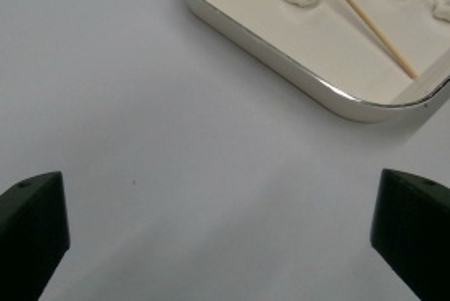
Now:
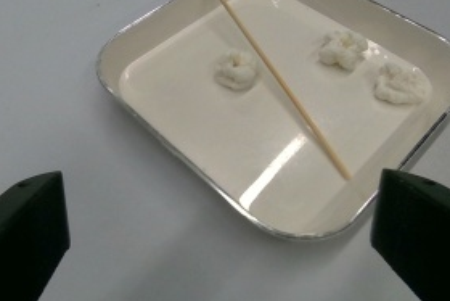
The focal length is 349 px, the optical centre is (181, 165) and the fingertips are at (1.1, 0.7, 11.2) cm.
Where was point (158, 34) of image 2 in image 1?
out of view
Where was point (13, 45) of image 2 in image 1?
out of view
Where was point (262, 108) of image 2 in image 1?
[328, 22]
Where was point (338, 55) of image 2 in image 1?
out of view
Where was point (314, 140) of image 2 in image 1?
[380, 48]
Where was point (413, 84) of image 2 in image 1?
out of view
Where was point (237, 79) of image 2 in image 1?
out of view
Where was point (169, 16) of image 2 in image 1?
out of view
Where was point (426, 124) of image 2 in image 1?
out of view
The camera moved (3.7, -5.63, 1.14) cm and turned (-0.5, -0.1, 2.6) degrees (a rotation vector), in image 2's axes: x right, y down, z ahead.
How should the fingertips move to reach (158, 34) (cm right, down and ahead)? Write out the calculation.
In image 1: out of view, so can't triangulate
Depth by eye ≈ 20.4 cm
Right of the camera = (x − centre x) × depth / focal length = (158 − 181) × 20.4 / 349 = -1.3 cm
Down from the camera = (y − centre y) × depth / focal length = (34 − 165) × 20.4 / 349 = -7.7 cm
Offset = (right, down, depth) − fingertips = (-1.3, -7.7, 20.4) − (1.1, 0.7, 11.2) = (-2.4, -8.4, 9.2) cm
If I closed now, would that point be between the fingertips? no
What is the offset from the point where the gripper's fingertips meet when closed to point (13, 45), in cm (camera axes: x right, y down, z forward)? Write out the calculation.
In image 1: out of view, so can't triangulate
Depth by eye ≈ 21.4 cm
Right of the camera = (x − centre x) × depth / focal length = (13 − 181) × 21.4 / 349 = -10.3 cm
Down from the camera = (y − centre y) × depth / focal length = (45 − 165) × 21.4 / 349 = -7.4 cm
Offset = (right, down, depth) − fingertips = (-10.3, -7.4, 21.4) − (1.1, 0.7, 11.2) = (-11.4, -8.1, 10.2) cm
If I closed now, would that point be between the fingertips? no
